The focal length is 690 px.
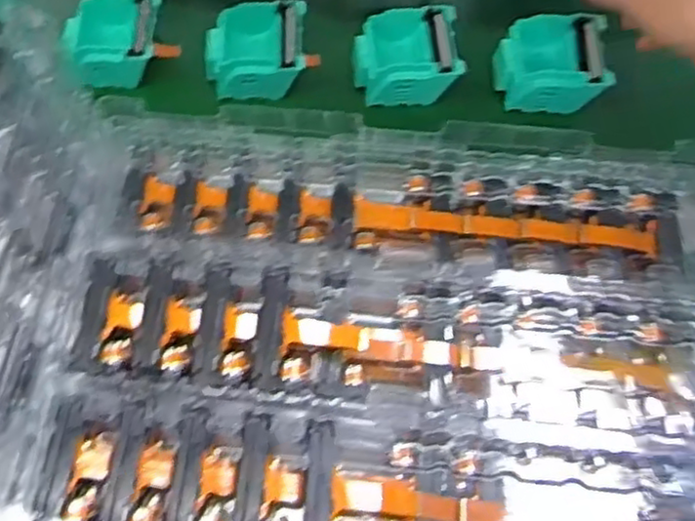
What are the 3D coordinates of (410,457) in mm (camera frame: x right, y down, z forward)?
(33, 105, 372)

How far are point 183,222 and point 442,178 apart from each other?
0.164m

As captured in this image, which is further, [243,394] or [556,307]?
[556,307]

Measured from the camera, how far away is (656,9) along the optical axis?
0.442 m

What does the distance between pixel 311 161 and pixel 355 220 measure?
49 millimetres

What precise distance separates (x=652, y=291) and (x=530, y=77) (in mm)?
245

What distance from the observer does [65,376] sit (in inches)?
13.96

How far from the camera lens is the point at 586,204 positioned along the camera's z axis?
1.441 feet

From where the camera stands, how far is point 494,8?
65.9 cm

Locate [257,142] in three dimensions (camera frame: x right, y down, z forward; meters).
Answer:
(-0.058, -0.075, 0.441)

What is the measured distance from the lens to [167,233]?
41.2 centimetres

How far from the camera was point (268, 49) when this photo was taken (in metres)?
0.599

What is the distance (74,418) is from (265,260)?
137mm

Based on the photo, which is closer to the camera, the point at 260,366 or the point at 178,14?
the point at 260,366

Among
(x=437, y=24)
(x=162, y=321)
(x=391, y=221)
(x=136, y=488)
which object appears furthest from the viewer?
(x=437, y=24)

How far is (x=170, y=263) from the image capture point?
0.391 meters

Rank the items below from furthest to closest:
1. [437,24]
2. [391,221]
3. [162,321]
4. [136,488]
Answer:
1. [437,24]
2. [391,221]
3. [162,321]
4. [136,488]

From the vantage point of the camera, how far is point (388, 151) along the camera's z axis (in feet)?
1.445

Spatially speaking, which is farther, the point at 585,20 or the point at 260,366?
the point at 585,20

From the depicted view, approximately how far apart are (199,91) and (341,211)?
25.8cm

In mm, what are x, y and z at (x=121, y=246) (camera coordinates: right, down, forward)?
(-135, -8, 400)

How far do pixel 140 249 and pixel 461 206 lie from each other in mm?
203

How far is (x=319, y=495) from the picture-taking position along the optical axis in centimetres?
33.7
